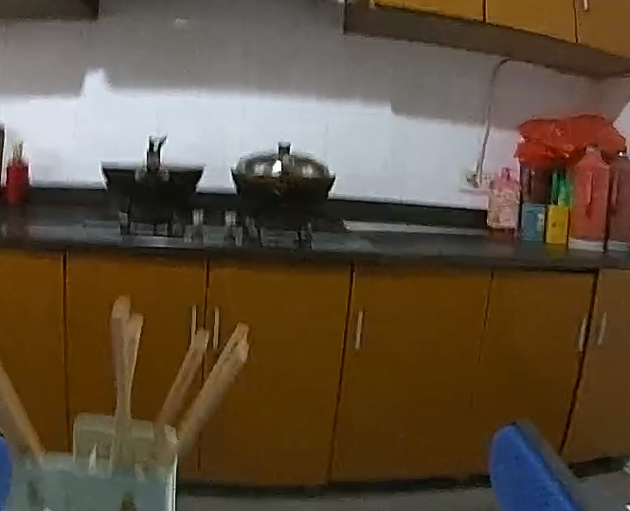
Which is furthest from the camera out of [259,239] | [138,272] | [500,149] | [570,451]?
[500,149]

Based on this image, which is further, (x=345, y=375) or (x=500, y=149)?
(x=500, y=149)

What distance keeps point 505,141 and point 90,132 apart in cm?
157.5

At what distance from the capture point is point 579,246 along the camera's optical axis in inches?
76.32

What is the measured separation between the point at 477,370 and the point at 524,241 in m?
0.577

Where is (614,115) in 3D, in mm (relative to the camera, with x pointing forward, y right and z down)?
(2161, 1260, -580)

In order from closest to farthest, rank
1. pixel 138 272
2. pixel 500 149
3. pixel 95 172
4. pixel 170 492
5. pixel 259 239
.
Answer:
pixel 170 492
pixel 138 272
pixel 259 239
pixel 95 172
pixel 500 149

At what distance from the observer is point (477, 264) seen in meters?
1.635

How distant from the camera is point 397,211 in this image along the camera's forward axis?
2.157 meters

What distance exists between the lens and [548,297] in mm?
1692

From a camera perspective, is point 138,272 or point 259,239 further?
point 259,239

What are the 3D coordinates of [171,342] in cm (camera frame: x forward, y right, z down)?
(152.2, -38.5, 23.3)

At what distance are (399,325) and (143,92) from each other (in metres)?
1.192

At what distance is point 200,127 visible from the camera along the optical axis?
200.6 cm

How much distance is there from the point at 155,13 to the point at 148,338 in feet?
3.880

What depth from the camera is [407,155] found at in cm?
214.6

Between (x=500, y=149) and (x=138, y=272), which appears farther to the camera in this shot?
(x=500, y=149)

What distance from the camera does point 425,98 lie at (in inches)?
83.79

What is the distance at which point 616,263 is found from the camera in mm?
1725

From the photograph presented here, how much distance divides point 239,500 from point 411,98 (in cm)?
152.4

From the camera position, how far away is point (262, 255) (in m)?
1.528

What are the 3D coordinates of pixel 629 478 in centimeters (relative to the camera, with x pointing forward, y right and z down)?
(184.7, 120.3, 81.6)

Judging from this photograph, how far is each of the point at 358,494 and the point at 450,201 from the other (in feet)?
3.708
